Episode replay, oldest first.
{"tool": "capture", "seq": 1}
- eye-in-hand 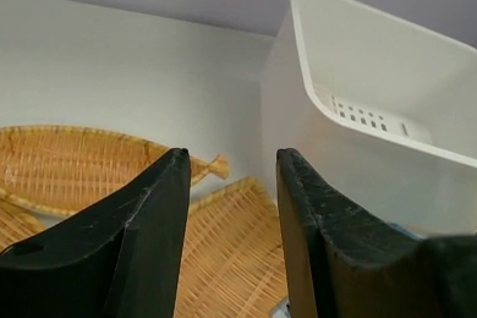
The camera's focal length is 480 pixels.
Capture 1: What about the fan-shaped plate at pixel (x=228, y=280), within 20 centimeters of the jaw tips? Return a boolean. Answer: False
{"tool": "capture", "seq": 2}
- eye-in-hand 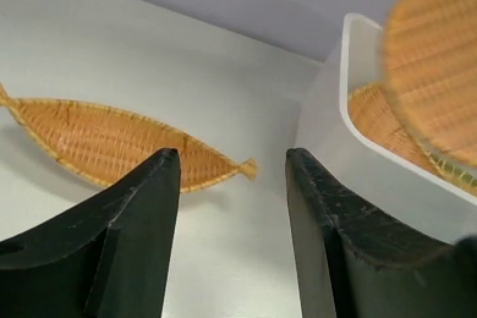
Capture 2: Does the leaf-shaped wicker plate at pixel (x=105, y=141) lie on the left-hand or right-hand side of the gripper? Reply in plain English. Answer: Hmm, left.
